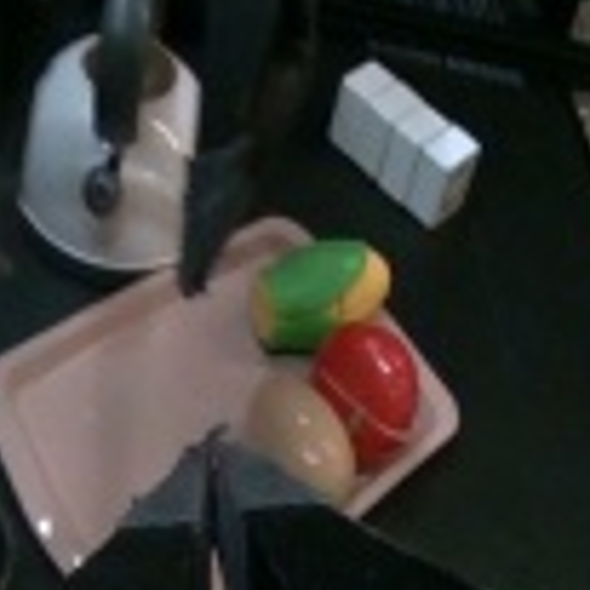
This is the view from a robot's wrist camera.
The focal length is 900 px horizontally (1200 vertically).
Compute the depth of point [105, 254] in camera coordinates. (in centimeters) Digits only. 49.3
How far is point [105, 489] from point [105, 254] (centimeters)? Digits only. 12.4
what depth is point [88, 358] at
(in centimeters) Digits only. 45.0
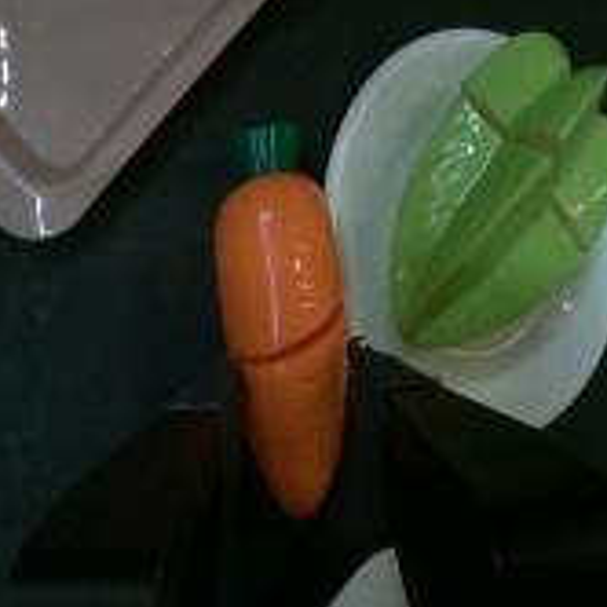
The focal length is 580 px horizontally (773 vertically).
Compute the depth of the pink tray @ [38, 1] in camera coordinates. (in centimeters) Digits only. 17.3
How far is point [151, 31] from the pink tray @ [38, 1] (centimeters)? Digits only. 3.5
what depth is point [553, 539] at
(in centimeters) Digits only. 7.3
